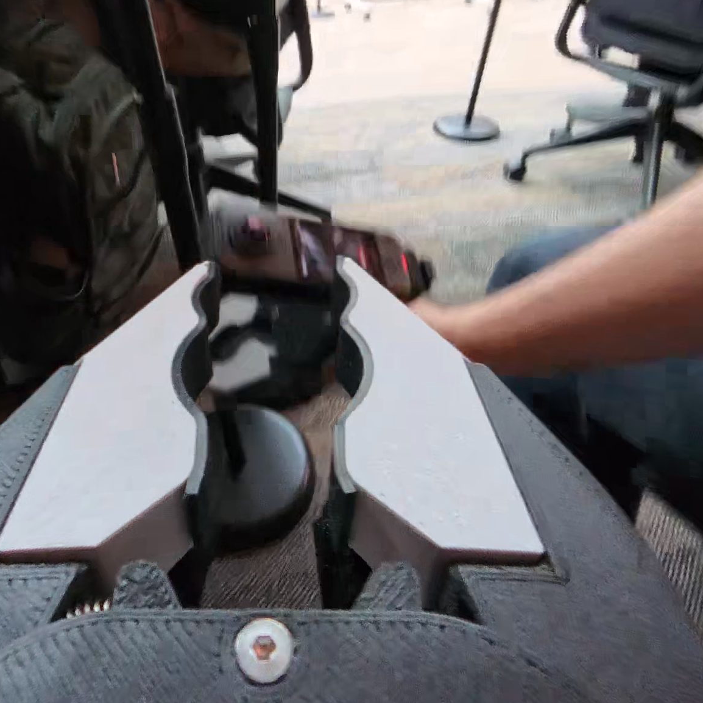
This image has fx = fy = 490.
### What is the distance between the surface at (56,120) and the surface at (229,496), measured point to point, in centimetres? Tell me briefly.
approx 56.1 cm

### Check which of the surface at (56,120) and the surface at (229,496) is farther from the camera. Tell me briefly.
Looks like the surface at (229,496).

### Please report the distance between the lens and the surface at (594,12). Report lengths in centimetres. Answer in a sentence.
I'd estimate 137.7 cm.

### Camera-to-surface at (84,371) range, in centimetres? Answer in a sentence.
Its depth is about 8.6 cm.

